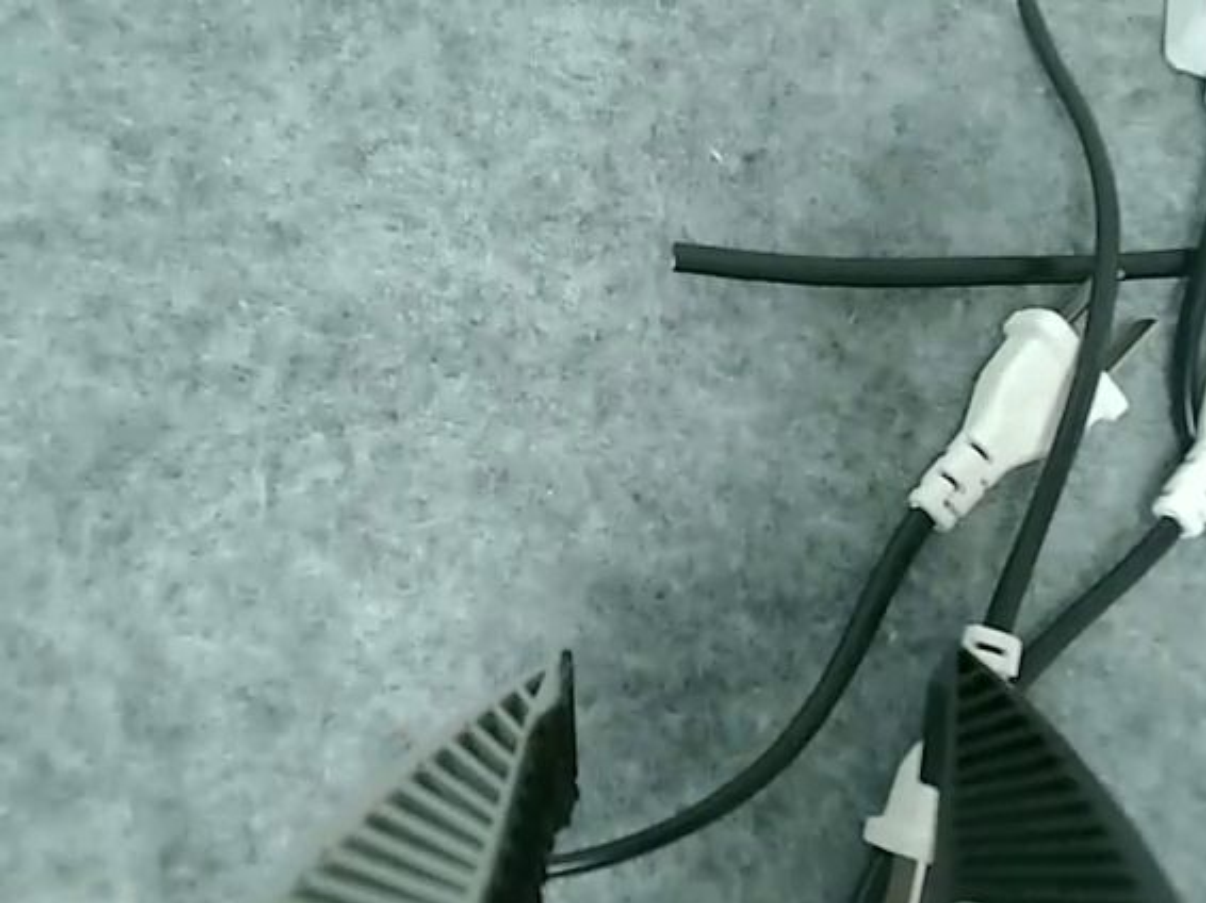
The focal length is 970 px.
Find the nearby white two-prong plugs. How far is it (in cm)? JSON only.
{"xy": [1013, 392], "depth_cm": 14.1}
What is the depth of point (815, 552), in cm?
14.3
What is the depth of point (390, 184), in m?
0.139
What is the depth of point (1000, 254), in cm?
15.0
